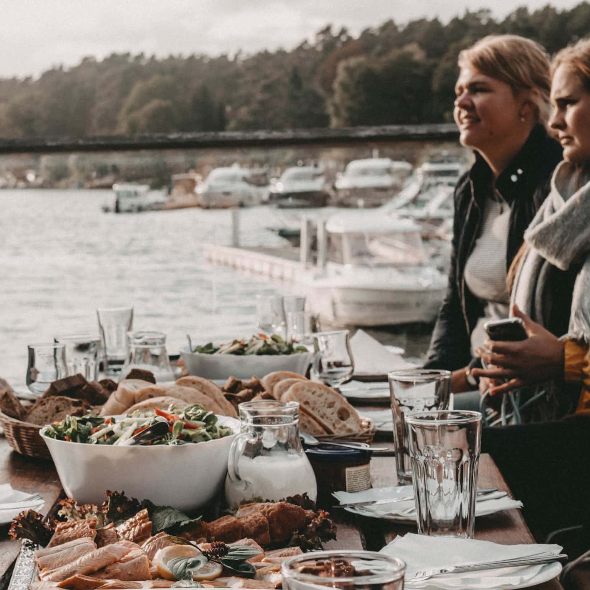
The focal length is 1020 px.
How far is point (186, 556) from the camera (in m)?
1.144
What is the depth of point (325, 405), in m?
1.881
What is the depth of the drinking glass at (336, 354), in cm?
233.2
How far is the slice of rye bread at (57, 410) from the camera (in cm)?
194.6
